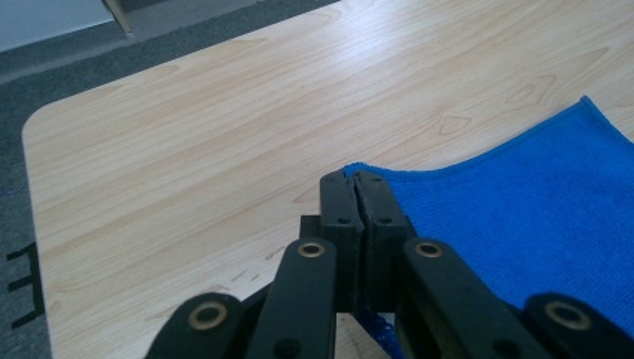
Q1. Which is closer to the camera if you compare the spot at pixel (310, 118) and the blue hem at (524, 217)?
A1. The blue hem at (524, 217).

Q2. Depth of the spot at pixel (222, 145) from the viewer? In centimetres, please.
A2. Around 24.8 centimetres.

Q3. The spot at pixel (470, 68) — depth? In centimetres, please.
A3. Around 28.8 centimetres.

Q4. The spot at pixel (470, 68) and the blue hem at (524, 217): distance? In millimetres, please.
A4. Around 145 millimetres.

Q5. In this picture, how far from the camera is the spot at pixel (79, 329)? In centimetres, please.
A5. Around 18.5 centimetres.

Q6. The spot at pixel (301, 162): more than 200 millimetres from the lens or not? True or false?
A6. True.

